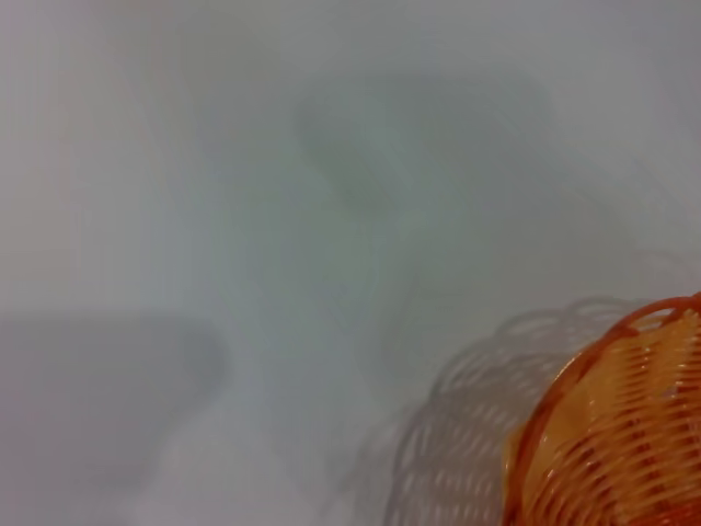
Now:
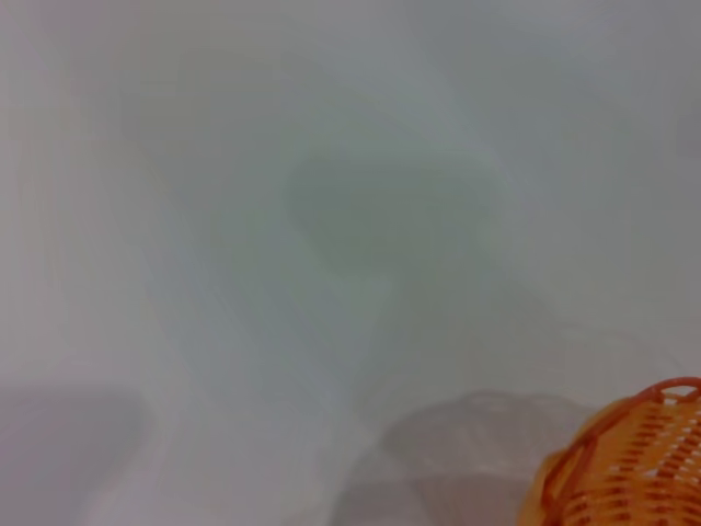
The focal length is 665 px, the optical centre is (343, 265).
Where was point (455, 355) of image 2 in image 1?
[512, 184]
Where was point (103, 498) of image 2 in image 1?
[134, 326]
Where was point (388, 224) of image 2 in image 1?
[432, 40]
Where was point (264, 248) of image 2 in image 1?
[293, 66]
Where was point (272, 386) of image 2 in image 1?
[311, 214]
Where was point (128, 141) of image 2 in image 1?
out of view
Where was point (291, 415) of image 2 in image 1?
[334, 246]
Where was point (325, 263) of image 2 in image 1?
[363, 83]
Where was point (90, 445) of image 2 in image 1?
[115, 272]
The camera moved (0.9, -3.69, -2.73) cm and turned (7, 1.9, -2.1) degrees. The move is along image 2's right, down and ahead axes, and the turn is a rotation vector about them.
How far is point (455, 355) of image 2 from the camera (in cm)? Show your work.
Same point in image 1: (512, 184)
Lens distortion: small
With the camera's turn undone = (512, 184) rotated by (-7, -1.9, 2.1) degrees = (489, 272)
Shift in y = 272 - 355 = -83 px
Pixels from centre = 272 - 265 = 7 px
Depth = (focal length * move down - pixels from centre * move ahead) / shift = (665 * (-3.69) - 7 * (-2.73)) / (-83) = (-2453.85 - (-19.11)) / (-83) = -2434.74 / (-83) = 29.3 cm
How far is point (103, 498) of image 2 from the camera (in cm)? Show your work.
Same point in image 1: (134, 326)
Lens distortion: small
With the camera's turn undone = (134, 326) rotated by (-7, -1.9, 2.1) degrees = (102, 402)
Shift in y = 402 - 498 = -96 px
Pixels from centre = 402 - 265 = 137 px
Depth = (focal length * move down - pixels from centre * move ahead) / shift = (665 * (-3.69) - 137 * (-2.73)) / (-96) = (-2453.85 - (-374.01)) / (-96) = -2079.84 / (-96) = 21.7 cm
